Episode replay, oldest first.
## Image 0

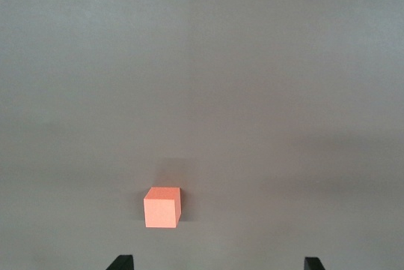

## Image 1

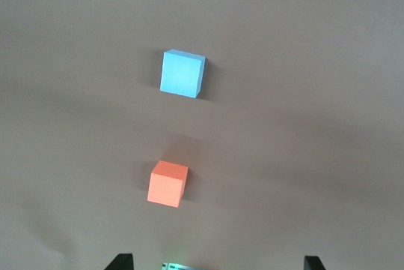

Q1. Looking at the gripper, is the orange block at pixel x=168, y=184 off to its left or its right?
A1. left

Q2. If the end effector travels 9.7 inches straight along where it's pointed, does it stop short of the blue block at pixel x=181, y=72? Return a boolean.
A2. true

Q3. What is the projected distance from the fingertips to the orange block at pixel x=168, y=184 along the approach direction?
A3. approximately 15.1 inches

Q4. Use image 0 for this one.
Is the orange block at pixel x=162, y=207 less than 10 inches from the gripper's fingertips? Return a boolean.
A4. false

